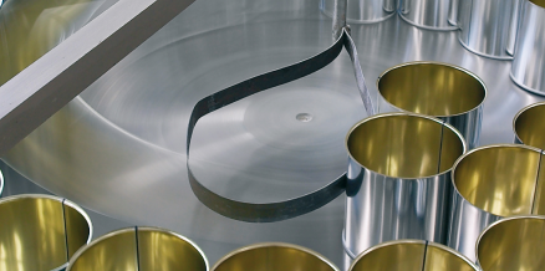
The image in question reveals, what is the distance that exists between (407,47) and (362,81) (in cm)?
17

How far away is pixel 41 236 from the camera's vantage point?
2.45ft

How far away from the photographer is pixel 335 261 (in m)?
0.77

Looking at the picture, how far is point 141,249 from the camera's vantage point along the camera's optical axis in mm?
701

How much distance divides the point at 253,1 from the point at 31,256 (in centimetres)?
52

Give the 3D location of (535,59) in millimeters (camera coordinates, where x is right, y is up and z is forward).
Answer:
(294, 85, 953)

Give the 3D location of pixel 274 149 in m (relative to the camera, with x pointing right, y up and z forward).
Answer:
(0.00, -0.02, 0.93)

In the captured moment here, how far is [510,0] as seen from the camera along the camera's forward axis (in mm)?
991

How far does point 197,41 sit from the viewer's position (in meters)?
1.10

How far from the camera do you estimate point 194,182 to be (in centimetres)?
83

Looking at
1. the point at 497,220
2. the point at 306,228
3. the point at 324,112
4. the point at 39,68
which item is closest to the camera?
the point at 39,68

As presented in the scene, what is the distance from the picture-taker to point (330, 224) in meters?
0.80

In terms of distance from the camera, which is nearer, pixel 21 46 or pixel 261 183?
pixel 261 183

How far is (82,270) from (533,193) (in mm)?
396

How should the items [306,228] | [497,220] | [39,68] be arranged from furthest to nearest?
1. [306,228]
2. [497,220]
3. [39,68]

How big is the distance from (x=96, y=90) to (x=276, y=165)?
0.25 m

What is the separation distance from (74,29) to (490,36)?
51cm

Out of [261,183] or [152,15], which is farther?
[261,183]

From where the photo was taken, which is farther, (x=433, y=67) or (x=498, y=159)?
(x=433, y=67)

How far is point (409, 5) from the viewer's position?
3.62 feet

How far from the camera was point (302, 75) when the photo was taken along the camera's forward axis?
0.98 m

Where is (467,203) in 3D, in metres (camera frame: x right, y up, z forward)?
(0.15, -0.05, 0.68)

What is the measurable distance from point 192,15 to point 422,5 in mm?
299
